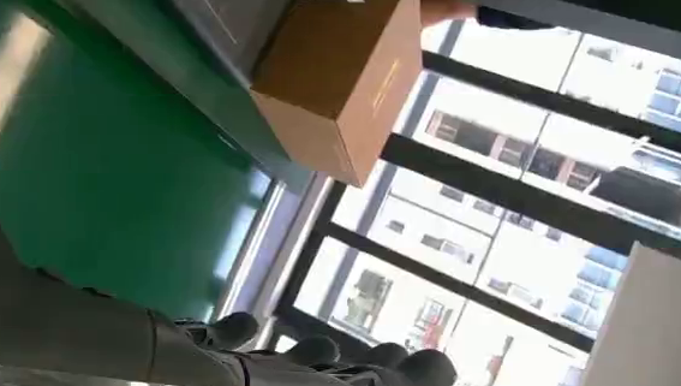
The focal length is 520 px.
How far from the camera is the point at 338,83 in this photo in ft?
1.837

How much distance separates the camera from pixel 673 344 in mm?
2312

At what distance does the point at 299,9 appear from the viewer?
0.569 metres

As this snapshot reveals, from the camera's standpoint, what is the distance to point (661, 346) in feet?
7.581

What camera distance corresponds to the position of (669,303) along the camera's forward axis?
7.904ft

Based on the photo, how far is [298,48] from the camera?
567 millimetres

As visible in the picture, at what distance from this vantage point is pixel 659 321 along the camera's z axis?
2368mm

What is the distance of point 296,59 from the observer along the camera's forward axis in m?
0.567

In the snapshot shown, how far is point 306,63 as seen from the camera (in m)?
0.565
